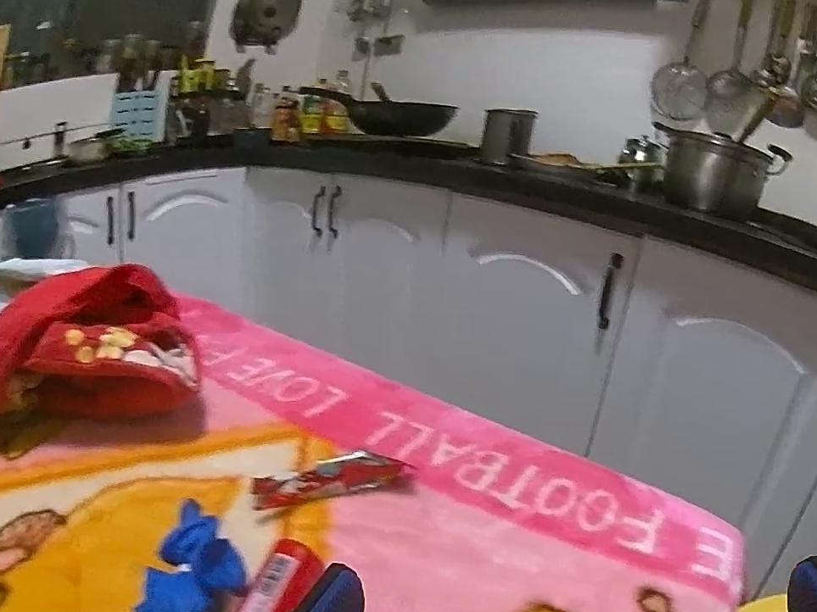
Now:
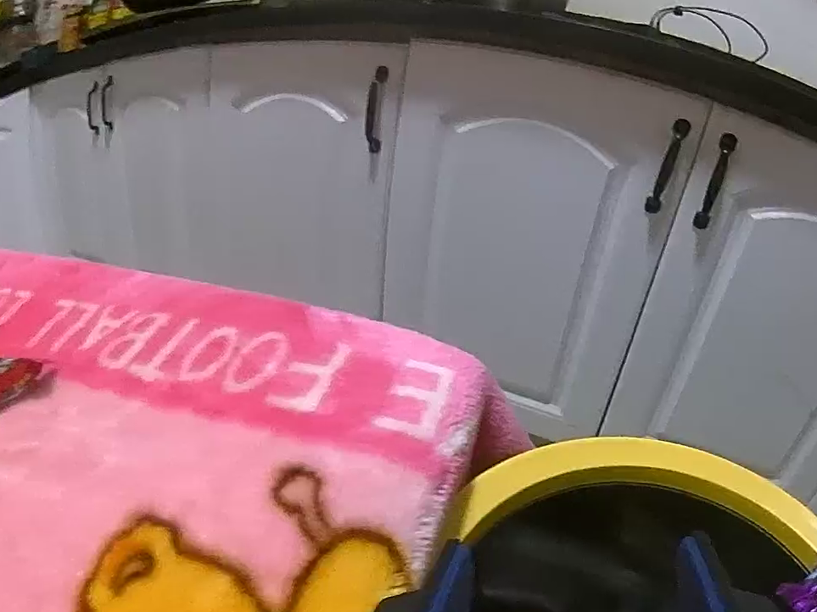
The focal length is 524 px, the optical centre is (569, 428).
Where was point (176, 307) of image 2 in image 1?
[512, 452]
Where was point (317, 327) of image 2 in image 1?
[635, 494]
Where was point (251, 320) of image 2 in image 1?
[582, 478]
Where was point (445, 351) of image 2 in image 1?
[721, 524]
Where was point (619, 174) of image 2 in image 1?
[808, 380]
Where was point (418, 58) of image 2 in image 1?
[649, 254]
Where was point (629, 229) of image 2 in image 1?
[811, 426]
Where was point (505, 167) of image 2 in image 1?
[715, 361]
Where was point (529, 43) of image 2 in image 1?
[745, 258]
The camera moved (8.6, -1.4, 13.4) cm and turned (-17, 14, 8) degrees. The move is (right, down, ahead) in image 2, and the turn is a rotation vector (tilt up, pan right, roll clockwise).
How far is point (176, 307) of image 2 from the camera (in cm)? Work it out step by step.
In image 1: (512, 452)
Lens distortion: too large to triangulate
Depth by eye ~ 23.8 cm
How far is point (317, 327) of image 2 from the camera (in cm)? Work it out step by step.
In image 1: (635, 494)
Lens distortion: too large to triangulate
Depth by eye ~ 25.4 cm
